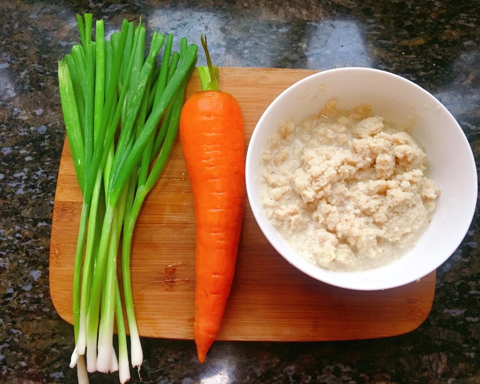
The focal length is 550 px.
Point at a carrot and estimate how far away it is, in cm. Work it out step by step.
Pixel: (213, 197)
Endpoints: (201, 362), (206, 41)
Span in pixels = √((206 − 201)² + (362 − 41)²) = 321 px
Actual span ≈ 24.2 cm
Distance from the camera = focal length × actual span / span in pixels = 550 × 24.2 / 321 = 41.5 cm
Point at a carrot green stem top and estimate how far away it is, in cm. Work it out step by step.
Pixel: (208, 71)
Endpoints: (202, 34), (211, 90)
Span in pixels = √((211 − 202)² + (90 − 34)²) = 57 px
Actual span ≈ 4.4 cm
Distance from the camera = focal length × actual span / span in pixels = 550 × 4.4 / 57 = 42.5 cm
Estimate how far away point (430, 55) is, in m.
0.48
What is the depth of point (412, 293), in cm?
42.4
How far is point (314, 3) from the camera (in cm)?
48.6
